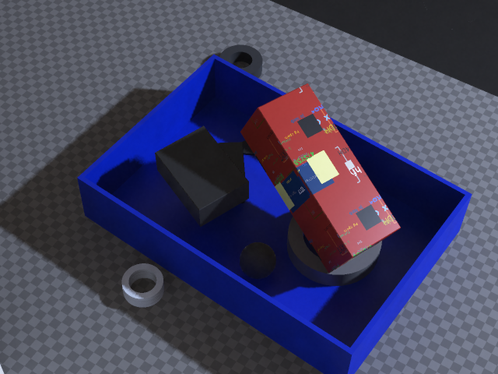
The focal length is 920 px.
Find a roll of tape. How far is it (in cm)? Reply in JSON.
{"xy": [138, 274], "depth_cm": 106.8}
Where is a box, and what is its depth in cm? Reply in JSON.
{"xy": [318, 177], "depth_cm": 100.8}
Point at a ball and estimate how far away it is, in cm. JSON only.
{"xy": [257, 260], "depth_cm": 104.4}
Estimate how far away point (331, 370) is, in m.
0.989
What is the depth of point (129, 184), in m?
1.158
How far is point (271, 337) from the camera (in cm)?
102.8
